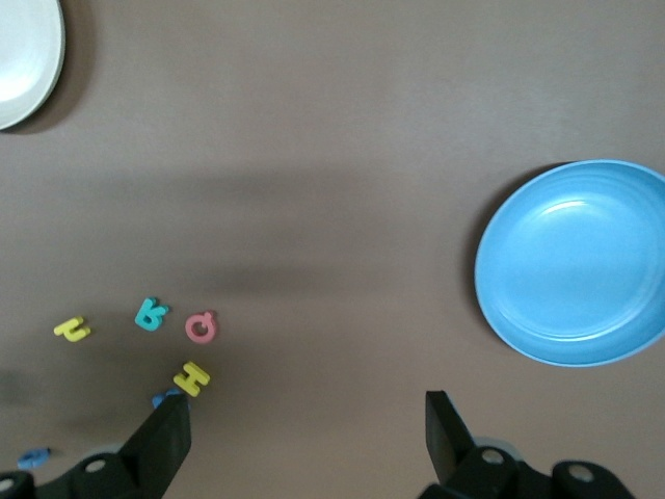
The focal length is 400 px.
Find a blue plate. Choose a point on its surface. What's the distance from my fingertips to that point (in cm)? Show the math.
Where the fingertips would meet: pixel (308, 397), depth ≈ 16.4 cm
Blue plate: pixel (572, 257), depth ≈ 38.5 cm
Forward = object depth - fingertip depth = 38.5 - 16.4 = 22.1 cm
Right of the fingertips ≈ 24.0 cm
Down from the fingertips ≈ -5.4 cm
Straight-line distance = √(forward² + right² + down²) = √(22.1² + 24.0² + (-5.4)²) = 33.1 cm
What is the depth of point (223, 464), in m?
0.48
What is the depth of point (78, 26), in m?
0.38
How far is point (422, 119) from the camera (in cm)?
37.4
